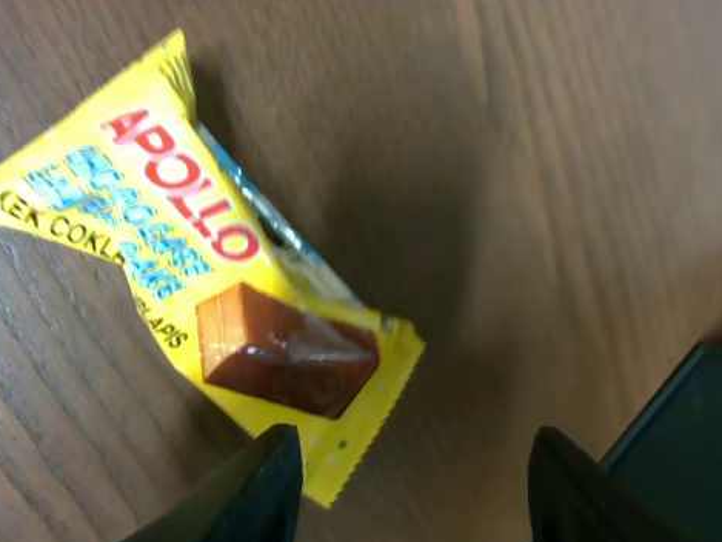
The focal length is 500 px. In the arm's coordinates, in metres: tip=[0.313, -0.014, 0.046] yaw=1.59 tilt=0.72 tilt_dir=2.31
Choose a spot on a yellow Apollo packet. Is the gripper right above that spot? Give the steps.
Yellow Apollo packet: at (193, 290)
Going straight down, the gripper lands at: (329, 408)
Error right in the image ≈ -0.031 m
Error up in the image ≈ 0.030 m
Image right, in the arm's axes = (cos(yaw), sin(yaw)) = (cos(1.59), sin(1.59)) = (-0.019, 1.000)
Image up, in the arm's axes = (-sin(yaw), cos(yaw)) = (-1.000, -0.019)
Move = error right * image right + error up * image up = -0.031 * (-0.019, 1.000) + 0.030 * (-1.000, -0.019) = (-0.029, -0.032) m
New position = tip + move = (0.313, -0.014) + (-0.029, -0.032) = (0.284, -0.046) m
Length of the move = sqrt((-0.029)^2 + (-0.032)^2) = 0.043 m
Lined up (within 0.02 m)? 0.043 >= 0.02, so no
